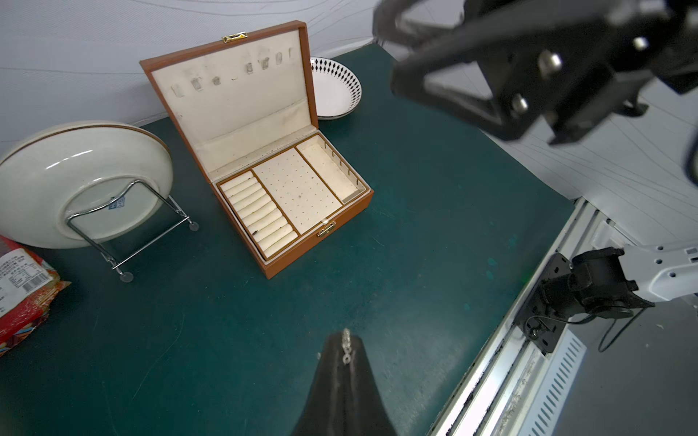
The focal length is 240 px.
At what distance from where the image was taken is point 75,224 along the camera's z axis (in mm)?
284

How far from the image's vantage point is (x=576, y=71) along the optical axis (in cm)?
8.8

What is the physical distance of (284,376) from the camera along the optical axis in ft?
1.15

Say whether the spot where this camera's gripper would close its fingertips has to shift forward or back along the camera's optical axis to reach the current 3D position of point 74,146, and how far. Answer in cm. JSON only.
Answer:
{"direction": "forward", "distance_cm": 15.3}

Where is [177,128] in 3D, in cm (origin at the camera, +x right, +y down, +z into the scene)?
(-23.0, -10.7, 33.7)

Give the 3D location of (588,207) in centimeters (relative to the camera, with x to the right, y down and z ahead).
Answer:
(59.8, -0.8, 60.0)

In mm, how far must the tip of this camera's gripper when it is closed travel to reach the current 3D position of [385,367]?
336

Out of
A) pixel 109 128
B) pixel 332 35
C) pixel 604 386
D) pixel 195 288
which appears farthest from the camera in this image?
pixel 332 35

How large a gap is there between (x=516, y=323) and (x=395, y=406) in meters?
0.26

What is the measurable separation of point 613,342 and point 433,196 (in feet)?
1.34

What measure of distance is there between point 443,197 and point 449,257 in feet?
0.43

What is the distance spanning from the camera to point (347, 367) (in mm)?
77

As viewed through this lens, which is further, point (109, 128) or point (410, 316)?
point (410, 316)

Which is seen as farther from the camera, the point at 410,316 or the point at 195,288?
the point at 410,316

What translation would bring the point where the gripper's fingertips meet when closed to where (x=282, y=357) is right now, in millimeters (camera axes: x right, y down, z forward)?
(-93, 151, 265)

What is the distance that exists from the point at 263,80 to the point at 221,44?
0.258 ft

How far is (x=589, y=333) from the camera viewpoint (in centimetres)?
45.5

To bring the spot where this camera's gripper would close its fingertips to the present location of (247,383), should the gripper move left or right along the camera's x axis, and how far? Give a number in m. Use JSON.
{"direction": "left", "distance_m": 0.136}

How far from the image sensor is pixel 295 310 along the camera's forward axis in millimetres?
392

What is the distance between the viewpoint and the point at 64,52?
1.198ft

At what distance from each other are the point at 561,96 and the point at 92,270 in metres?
0.56

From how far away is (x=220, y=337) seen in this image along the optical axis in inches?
14.12

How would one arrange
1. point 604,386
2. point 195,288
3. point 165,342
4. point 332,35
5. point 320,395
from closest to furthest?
point 320,395, point 165,342, point 195,288, point 604,386, point 332,35

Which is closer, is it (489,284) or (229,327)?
(229,327)

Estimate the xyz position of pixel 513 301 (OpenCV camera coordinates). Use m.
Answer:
(0.319, 0.160, 0.463)

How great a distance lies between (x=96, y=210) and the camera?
0.29m

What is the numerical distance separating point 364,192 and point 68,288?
466mm
